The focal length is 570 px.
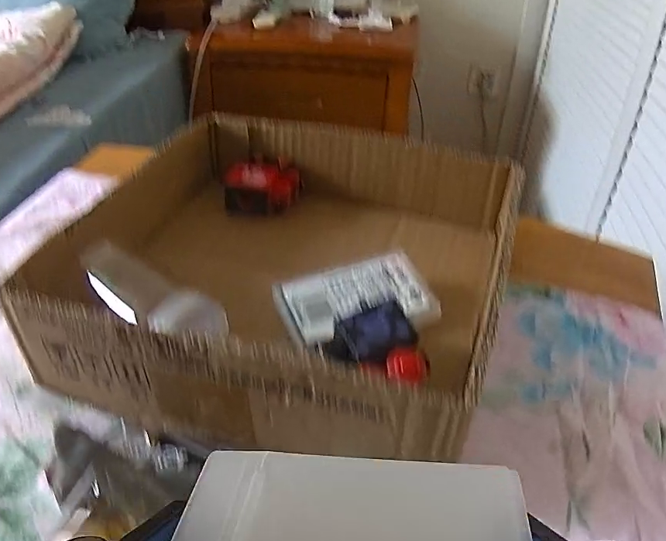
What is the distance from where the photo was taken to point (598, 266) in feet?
1.422

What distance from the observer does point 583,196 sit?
978 millimetres

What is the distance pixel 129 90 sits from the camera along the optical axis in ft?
3.217

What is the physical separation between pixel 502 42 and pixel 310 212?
1223 millimetres

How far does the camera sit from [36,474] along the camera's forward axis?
0.270 meters

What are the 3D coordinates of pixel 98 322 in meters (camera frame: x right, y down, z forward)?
(-0.110, 0.021, 0.255)

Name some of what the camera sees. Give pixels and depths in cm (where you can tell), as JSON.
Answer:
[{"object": "cardboard box", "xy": [246, 385], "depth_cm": 24.8}, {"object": "wooden nightstand", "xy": [308, 67], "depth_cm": 114.6}, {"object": "clear container", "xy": [153, 299]}]

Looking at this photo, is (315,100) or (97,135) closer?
(97,135)

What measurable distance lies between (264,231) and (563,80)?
1.019m

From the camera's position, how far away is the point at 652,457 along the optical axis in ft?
0.923

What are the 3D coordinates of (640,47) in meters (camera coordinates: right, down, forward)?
(0.436, -0.348, 0.717)

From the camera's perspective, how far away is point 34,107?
928 mm

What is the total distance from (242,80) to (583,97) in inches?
27.02

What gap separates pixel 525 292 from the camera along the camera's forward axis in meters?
0.396

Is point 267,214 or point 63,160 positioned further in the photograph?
point 63,160

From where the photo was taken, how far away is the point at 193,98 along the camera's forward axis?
1.211 metres
